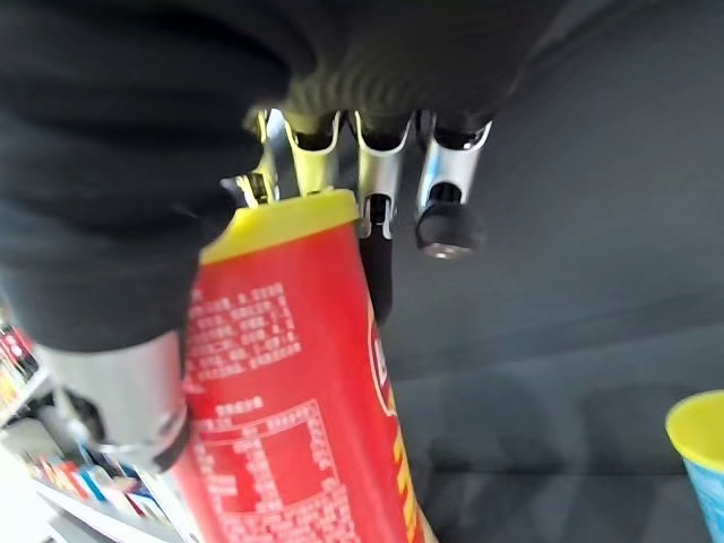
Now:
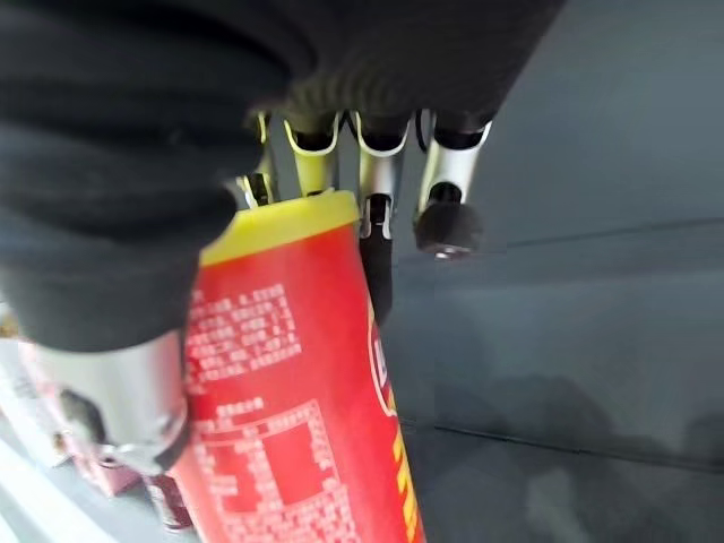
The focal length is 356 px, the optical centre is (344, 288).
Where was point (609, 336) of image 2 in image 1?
[592, 384]
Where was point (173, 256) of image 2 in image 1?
on the gripper
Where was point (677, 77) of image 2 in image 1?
[573, 234]
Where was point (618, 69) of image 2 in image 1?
[538, 232]
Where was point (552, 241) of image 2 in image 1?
[534, 328]
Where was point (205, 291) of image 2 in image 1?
moved
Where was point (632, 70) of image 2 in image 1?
[546, 232]
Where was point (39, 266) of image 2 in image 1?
on the gripper
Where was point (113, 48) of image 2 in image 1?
on the gripper
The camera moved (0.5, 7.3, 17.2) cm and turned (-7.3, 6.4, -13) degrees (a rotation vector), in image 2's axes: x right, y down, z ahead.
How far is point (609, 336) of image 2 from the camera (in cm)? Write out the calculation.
Match in image 1: (592, 384)
Lens distortion: small
Corrected for the turn = (592, 384) rotated by (7.3, -6.4, 13) degrees = (511, 376)
Parallax in x = 511 - 609 = -98 px
Pixels from centre = 511 - 344 = 167 px
Depth = (focal length * move right - pixels from centre * move ahead) / parallax = (356 * 0.5 - 167 * 17.2) / (-98) = (178 - 2872.4) / (-98) = -2694.4 / (-98) = 27.5 cm
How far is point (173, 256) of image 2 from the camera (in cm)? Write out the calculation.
Match in image 1: it moves with the camera, so can't triangulate
Depth ≈ 5.5 cm
